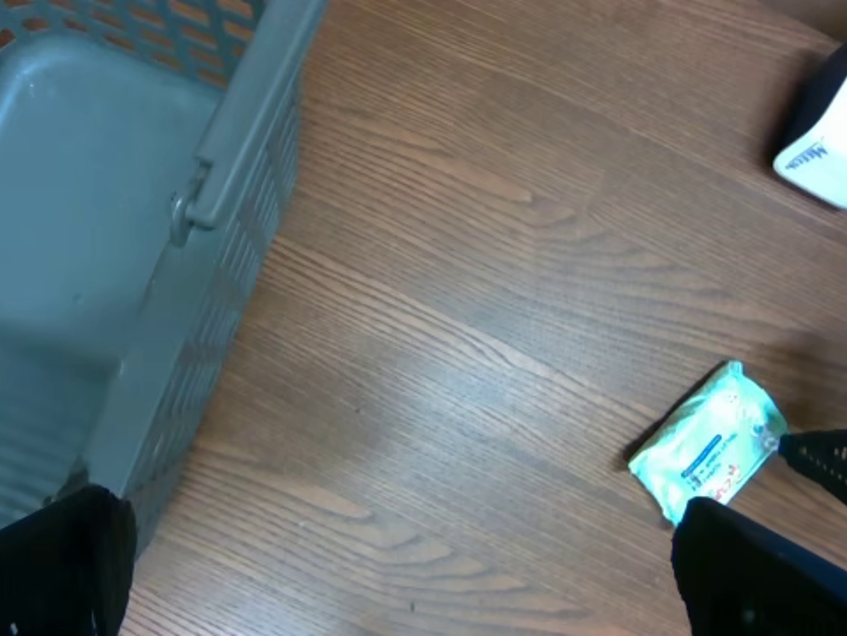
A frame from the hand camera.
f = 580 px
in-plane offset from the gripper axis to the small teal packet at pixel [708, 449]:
right: 0.235 metres; down: 0.208 metres
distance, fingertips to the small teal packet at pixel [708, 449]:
0.419 metres
